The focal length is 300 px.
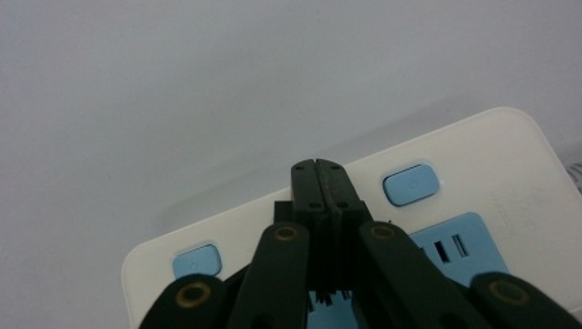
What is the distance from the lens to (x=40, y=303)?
14.8cm

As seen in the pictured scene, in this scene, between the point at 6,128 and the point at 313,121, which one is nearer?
the point at 313,121

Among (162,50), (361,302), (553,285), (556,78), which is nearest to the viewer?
(361,302)

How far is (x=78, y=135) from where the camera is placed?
0.540ft

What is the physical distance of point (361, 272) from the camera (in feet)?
0.236

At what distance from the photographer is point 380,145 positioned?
0.465 ft

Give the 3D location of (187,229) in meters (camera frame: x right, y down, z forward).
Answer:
(-0.040, 0.025, 0.115)

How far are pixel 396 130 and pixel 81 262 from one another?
0.556 ft

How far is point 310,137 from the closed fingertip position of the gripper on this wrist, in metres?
0.040

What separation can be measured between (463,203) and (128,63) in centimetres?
18.2

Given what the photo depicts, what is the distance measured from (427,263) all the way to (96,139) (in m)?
0.173

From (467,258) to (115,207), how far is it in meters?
0.159

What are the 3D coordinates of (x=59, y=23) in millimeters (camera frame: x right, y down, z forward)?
(-143, -87, 183)

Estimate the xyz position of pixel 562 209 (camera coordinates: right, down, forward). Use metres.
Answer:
(0.091, 0.015, 0.099)

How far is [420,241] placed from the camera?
102 millimetres

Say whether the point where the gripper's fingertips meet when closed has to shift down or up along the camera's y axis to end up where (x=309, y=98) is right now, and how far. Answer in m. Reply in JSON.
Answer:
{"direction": "up", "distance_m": 0.041}

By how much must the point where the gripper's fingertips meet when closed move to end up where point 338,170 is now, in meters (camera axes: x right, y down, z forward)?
(0.006, -0.005, -0.014)

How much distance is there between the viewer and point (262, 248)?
6.6 cm

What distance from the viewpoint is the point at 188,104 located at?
160mm

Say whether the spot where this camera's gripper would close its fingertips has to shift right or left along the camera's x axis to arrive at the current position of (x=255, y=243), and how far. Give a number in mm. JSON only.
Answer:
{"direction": "left", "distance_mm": 23}

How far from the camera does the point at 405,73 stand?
14.8 centimetres

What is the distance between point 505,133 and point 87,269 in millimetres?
195

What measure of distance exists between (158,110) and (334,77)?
0.314 ft

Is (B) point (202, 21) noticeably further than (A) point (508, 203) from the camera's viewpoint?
Yes

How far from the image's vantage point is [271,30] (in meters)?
0.162

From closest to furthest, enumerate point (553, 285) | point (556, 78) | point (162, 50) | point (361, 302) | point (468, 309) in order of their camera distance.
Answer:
point (468, 309), point (361, 302), point (553, 285), point (556, 78), point (162, 50)

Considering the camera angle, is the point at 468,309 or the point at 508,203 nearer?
the point at 468,309
